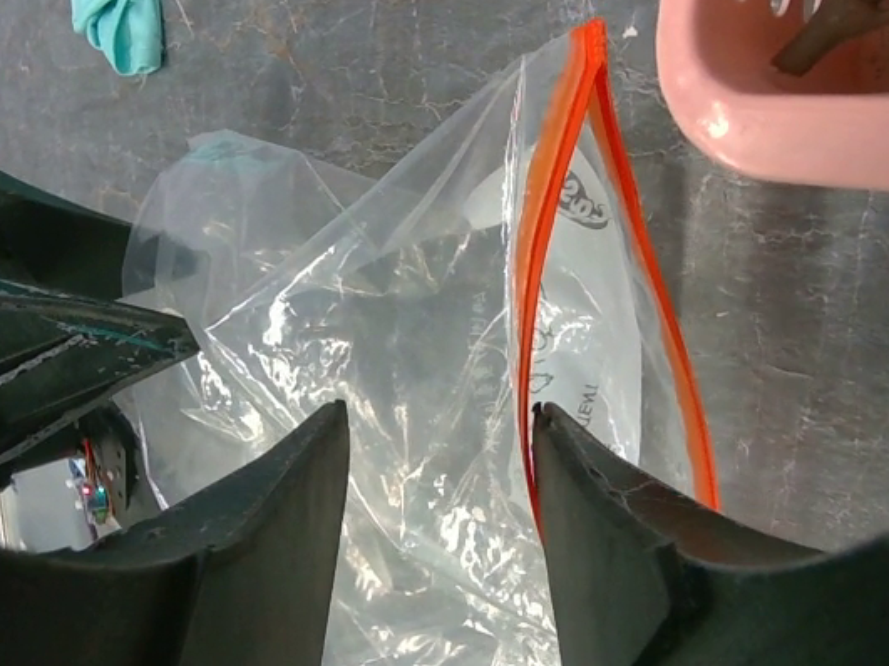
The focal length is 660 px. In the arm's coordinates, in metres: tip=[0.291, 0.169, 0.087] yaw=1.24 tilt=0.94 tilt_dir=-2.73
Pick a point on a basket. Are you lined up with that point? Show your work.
Basket: pixel (884, 116)
Where the gripper would land if it went straight down: (595, 350)
Gap right in the picture ≈ 0.080 m
Gap up in the picture ≈ 0.060 m
Picture right, in the arm's axes = (cos(yaw), sin(yaw)) = (cos(1.24), sin(1.24)) = (0.325, 0.946)
Picture up, in the arm's axes = (-sin(yaw), cos(yaw)) = (-0.946, 0.325)
Move = gap right × picture right + gap up × picture up = 0.080 × (0.325, 0.946) + 0.060 × (-0.946, 0.325) = (-0.031, 0.095) m
Target = tip + move = (0.291, 0.169) + (-0.031, 0.095) = (0.260, 0.264) m
Distance to move = √((-0.031)² + 0.095²) = 0.100 m
Lined up (within 0.02 m)? 0.100 ≥ 0.02, so no
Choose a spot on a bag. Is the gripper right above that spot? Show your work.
Bag: pixel (456, 292)
Where the gripper would land if it went straight down: (595, 350)
Gap right in the picture ≈ -0.062 m
Gap up in the picture ≈ 0.009 m
Picture right, in the arm's axes = (cos(yaw), sin(yaw)) = (cos(1.24), sin(1.24)) = (0.325, 0.946)
Picture up, in the arm's axes = (-sin(yaw), cos(yaw)) = (-0.946, 0.325)
Move = gap right × picture right + gap up × picture up = -0.062 × (0.325, 0.946) + 0.009 × (-0.946, 0.325) = (-0.029, -0.056) m
Target = tip + move = (0.291, 0.169) + (-0.029, -0.056) = (0.262, 0.113) m
Distance to move = √((-0.029)² + (-0.056)²) = 0.063 m
Lined up (within 0.02 m)? 0.063 ≥ 0.02, so no
